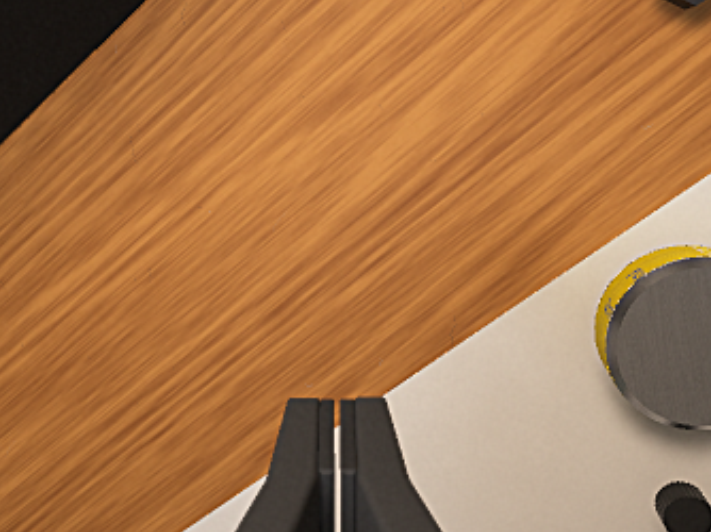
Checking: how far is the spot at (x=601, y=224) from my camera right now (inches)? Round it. around 15 in
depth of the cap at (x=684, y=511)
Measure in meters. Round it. around 0.40 m
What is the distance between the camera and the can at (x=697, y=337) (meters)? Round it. around 0.36 m
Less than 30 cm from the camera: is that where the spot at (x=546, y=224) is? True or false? false
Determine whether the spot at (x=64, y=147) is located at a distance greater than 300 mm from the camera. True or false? true
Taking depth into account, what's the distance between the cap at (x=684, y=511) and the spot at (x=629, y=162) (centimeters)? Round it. around 18 cm
